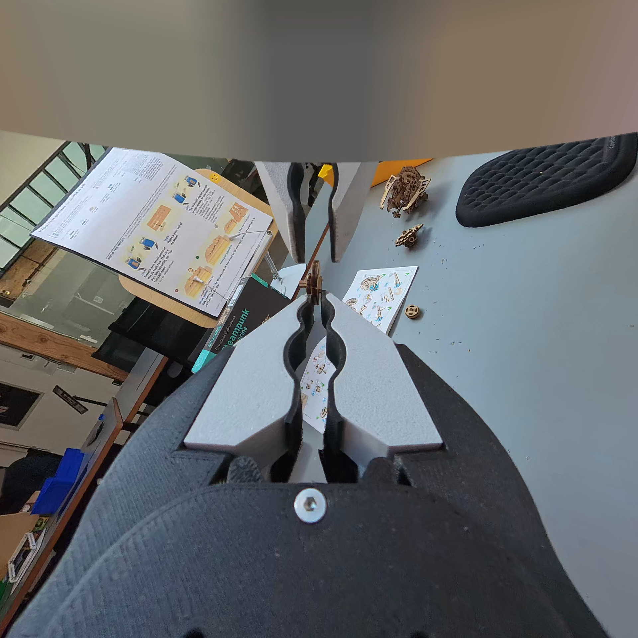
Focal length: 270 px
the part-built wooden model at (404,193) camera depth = 20 in
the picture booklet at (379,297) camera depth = 18 in
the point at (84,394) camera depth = 147 in
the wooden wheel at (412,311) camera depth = 15 in
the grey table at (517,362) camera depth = 11 in
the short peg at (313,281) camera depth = 5 in
